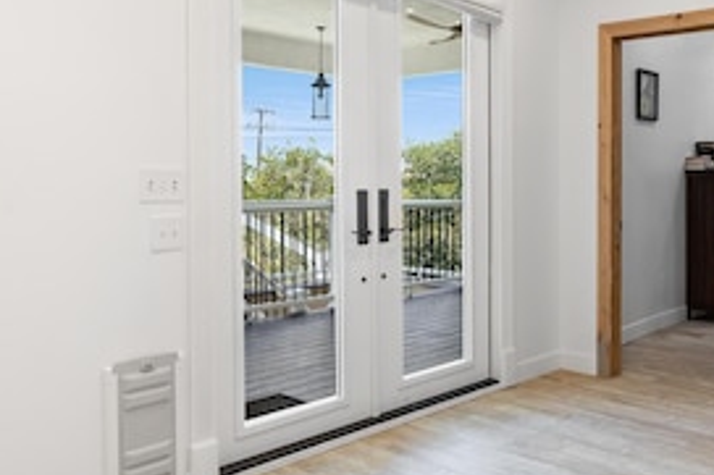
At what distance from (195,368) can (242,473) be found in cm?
51

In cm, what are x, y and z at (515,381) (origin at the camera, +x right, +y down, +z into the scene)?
(94, 84, 459)

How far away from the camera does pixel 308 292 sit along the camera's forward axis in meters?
3.82

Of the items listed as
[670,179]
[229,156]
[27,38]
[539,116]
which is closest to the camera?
[27,38]

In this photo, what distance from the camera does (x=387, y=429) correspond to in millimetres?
3860

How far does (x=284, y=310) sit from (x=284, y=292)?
0.09 metres

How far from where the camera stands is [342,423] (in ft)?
12.6

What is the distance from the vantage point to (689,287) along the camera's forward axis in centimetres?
651

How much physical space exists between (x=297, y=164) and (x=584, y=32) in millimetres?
2141

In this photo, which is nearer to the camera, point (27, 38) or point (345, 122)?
point (27, 38)

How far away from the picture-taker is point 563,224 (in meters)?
4.83

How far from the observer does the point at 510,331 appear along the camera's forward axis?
179 inches

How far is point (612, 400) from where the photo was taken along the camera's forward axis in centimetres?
421

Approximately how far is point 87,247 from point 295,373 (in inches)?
55.4

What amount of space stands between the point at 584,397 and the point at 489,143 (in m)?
1.51

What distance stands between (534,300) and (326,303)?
1.49 m

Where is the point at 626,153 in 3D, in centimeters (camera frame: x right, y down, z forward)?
(200, -63, 564)

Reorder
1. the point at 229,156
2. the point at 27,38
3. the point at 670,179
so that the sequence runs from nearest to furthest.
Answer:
1. the point at 27,38
2. the point at 229,156
3. the point at 670,179

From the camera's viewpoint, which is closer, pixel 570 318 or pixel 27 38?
pixel 27 38

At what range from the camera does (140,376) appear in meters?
2.94

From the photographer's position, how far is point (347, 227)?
3.83 meters

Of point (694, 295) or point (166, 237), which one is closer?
point (166, 237)

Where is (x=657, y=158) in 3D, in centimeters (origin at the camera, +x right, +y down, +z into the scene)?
(243, -64, 611)
